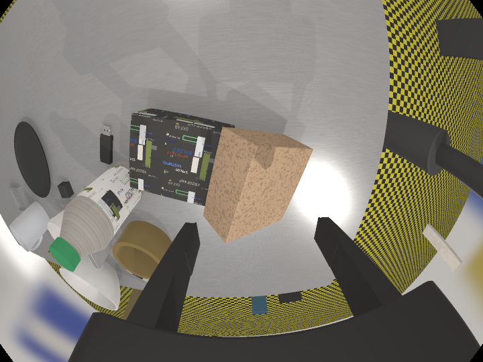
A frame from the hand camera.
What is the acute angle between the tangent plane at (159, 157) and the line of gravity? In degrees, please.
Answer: ~90°
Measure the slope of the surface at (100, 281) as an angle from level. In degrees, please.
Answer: ~80°
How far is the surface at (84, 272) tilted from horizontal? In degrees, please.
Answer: ~82°
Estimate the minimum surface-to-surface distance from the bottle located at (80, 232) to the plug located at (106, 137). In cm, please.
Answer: ~0.4 cm
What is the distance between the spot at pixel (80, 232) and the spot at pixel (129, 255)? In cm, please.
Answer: ~17.7 cm
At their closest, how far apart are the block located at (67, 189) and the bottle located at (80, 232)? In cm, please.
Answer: ~10.9 cm
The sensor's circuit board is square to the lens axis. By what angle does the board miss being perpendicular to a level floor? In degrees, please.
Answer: ~62°
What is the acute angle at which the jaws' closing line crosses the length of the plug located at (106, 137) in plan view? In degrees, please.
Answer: ~70°
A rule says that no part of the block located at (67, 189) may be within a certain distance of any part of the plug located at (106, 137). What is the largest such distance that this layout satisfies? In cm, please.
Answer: ~10.8 cm
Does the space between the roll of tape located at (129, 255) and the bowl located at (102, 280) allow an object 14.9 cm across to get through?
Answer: Nope
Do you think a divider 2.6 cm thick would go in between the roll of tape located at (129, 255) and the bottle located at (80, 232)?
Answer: Yep
